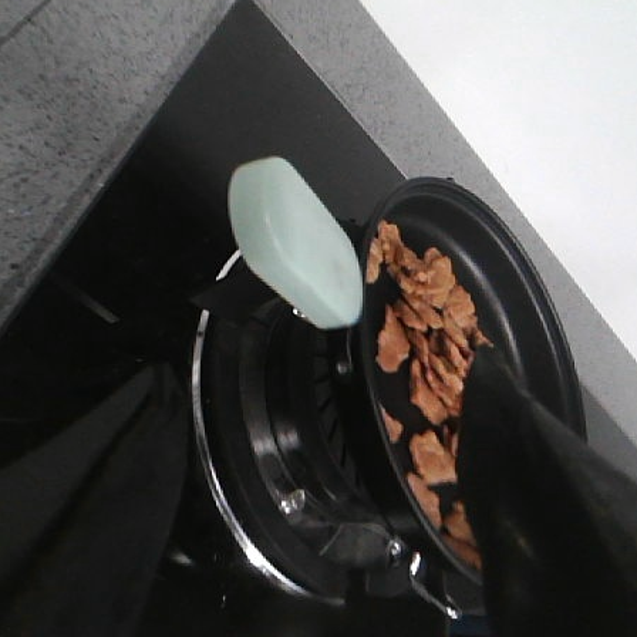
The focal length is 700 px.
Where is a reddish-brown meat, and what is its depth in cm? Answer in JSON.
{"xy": [391, 339], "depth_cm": 27.4}
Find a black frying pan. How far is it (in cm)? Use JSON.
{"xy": [432, 211], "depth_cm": 31.5}
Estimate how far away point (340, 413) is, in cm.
24.2
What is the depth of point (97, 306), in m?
0.258
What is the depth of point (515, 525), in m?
0.095
